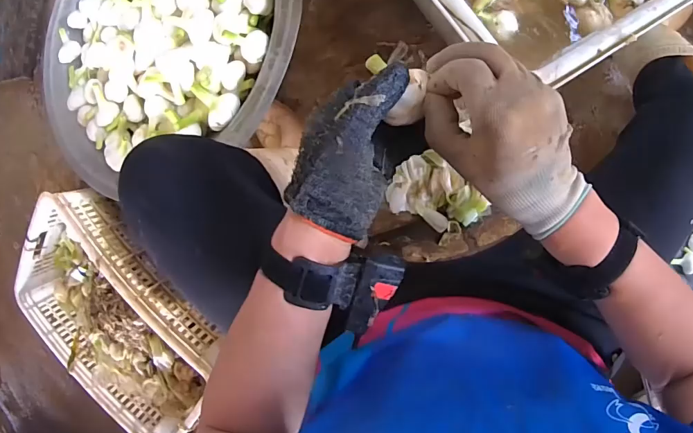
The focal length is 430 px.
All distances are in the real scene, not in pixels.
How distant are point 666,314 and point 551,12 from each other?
0.429m

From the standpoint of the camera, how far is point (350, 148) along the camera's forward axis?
276 millimetres

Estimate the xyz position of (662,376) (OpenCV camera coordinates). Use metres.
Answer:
(0.245, 0.141, 0.257)

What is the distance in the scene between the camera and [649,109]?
0.423m

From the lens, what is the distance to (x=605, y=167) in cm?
44.0

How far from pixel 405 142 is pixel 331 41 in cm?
59.2

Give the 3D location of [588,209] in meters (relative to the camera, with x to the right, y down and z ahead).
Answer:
(0.165, -0.002, 0.259)

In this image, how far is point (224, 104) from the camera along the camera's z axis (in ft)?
2.424

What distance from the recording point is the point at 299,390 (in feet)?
1.041

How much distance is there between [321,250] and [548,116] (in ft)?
0.584

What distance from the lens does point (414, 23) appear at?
78.7 centimetres

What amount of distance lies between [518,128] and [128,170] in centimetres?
41.3

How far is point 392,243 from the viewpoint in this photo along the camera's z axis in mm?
848

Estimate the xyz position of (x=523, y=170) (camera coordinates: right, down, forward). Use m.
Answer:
(0.109, -0.028, 0.245)

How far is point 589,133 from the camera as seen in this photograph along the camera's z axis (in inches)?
32.45

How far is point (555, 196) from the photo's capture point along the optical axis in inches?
10.09

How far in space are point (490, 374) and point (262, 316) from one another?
0.536 feet
